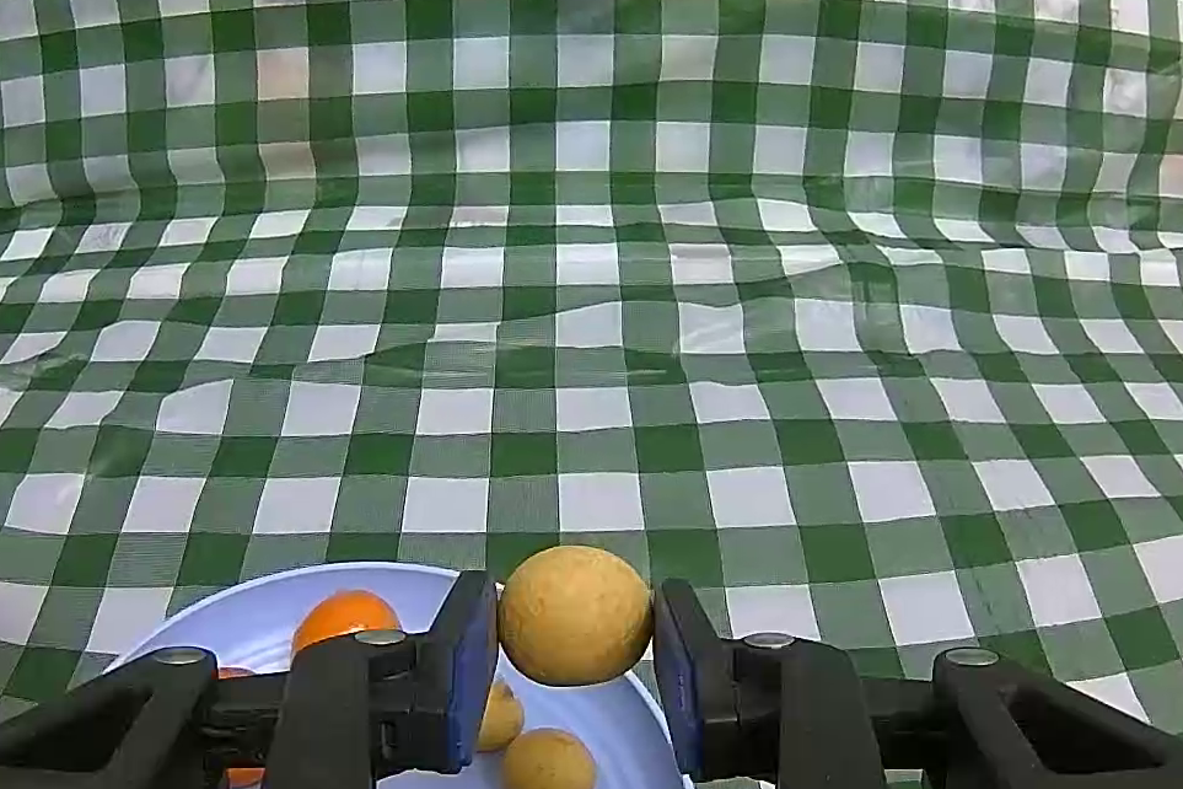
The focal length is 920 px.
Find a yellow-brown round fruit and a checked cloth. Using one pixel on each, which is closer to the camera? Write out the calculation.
Yellow-brown round fruit: at (574, 621), depth ≈ 13.7 cm
Checked cloth: at (819, 100), depth ≈ 55.2 cm
Compare the depths: 13.7 < 55.2
Closer: yellow-brown round fruit
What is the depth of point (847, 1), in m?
0.518
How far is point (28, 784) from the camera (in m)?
0.059
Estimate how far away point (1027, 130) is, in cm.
55.1
